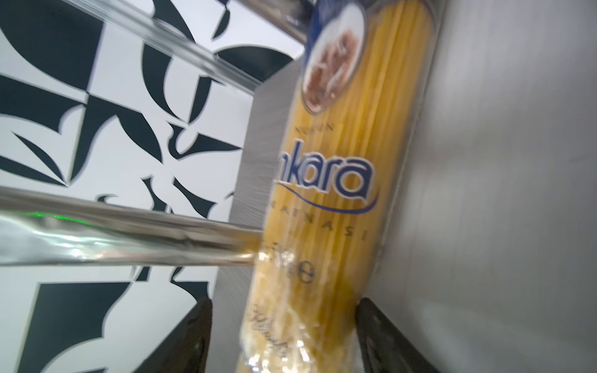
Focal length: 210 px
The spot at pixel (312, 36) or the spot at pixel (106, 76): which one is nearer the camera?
Going with the spot at pixel (312, 36).
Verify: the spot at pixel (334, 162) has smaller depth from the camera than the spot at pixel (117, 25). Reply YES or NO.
YES.
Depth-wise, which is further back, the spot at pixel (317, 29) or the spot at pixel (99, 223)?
Farther: the spot at pixel (317, 29)
